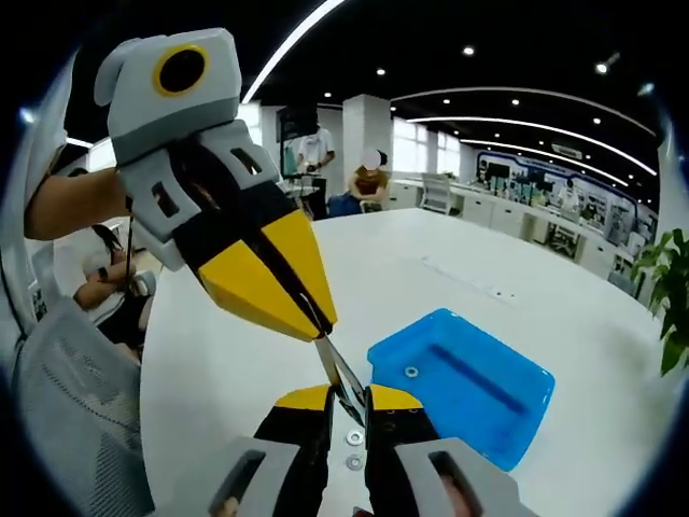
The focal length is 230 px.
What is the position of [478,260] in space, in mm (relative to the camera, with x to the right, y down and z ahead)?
(355, -33, 546)

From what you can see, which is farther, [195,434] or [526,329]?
[526,329]

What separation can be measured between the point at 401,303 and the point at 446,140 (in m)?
6.341

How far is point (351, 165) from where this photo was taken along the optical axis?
4.101 m

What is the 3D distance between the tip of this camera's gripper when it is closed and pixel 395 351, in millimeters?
112

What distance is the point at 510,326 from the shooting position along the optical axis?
0.985 feet

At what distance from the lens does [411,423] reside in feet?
0.220

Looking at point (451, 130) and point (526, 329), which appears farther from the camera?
point (451, 130)

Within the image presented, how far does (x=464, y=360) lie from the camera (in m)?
0.236

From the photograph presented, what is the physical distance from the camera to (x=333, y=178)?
4298 mm

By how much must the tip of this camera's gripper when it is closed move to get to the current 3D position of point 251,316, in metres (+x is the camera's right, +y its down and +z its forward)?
(-0.040, -0.045, -0.046)

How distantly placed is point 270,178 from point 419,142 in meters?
5.922

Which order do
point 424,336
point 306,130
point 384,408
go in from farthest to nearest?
1. point 306,130
2. point 424,336
3. point 384,408

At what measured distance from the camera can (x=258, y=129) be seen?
3.464 metres

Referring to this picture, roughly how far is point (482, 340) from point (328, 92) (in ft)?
15.732

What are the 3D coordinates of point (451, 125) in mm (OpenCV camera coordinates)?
(2626, -3705, 4432)

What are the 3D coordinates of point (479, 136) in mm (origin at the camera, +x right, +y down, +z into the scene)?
(3519, -3626, 4514)

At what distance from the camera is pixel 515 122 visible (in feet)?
9.933

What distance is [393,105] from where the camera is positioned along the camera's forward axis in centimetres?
389.6

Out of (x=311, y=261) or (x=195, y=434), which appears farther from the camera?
(x=195, y=434)

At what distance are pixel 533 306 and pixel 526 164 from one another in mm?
5817

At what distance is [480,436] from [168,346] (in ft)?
1.379

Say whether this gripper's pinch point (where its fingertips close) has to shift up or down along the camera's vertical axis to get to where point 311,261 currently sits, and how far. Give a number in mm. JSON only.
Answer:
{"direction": "up", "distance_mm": 66}

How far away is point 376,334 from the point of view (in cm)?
30.7

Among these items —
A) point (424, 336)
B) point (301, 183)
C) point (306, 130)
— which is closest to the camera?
point (424, 336)

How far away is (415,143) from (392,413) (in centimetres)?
588.9

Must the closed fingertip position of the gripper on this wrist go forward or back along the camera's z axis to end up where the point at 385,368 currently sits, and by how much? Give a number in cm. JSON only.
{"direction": "forward", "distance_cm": 7.4}
